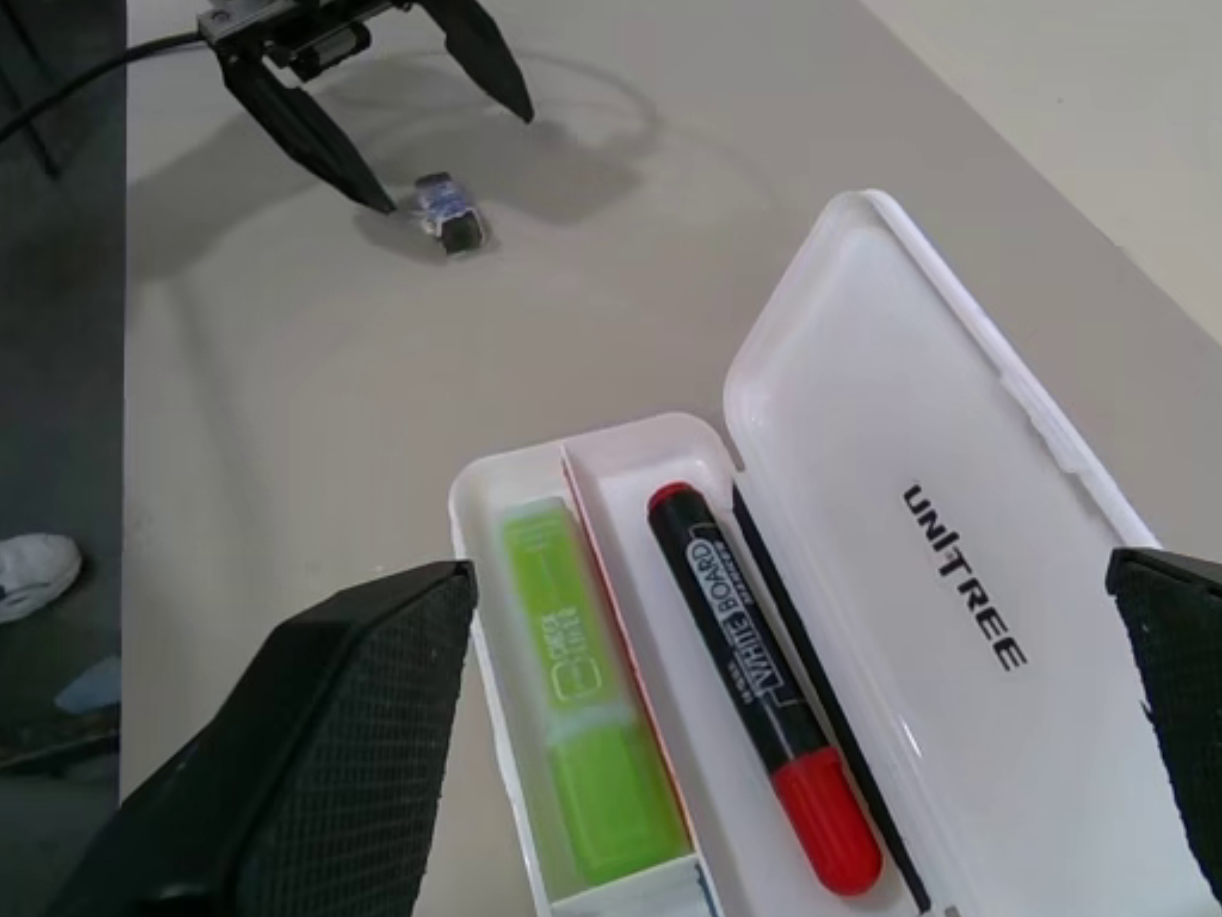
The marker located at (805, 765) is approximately 1.7 cm in width.
